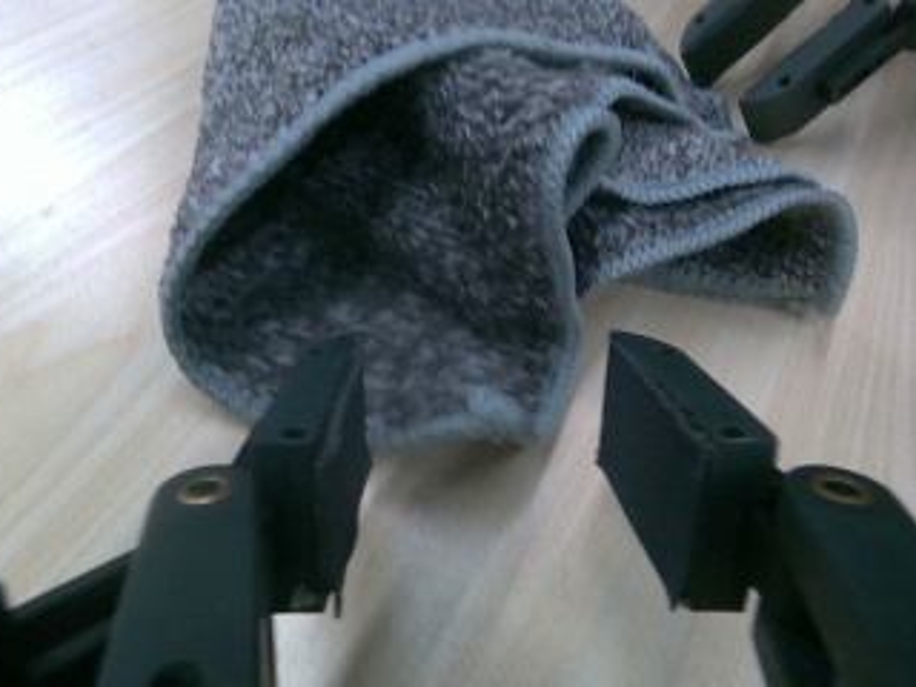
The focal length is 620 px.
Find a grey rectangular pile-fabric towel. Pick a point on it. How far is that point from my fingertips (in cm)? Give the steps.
Where the fingertips would meet: at (483, 379), depth ~ 11.2 cm
Grey rectangular pile-fabric towel: at (470, 158), depth ~ 11.2 cm
Forward = object depth - fingertip depth = 11.2 - 11.2 = 0.0 cm
Right of the fingertips ~ -0.2 cm
Down from the fingertips ~ -4.0 cm
Total distance = sqrt(forward**2 + right**2 + down**2) = sqrt(0.0**2 + (-0.2)**2 + (-4.0)**2) = 4.0 cm
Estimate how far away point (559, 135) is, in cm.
10.2
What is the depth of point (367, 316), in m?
0.137
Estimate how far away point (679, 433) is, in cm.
7.4
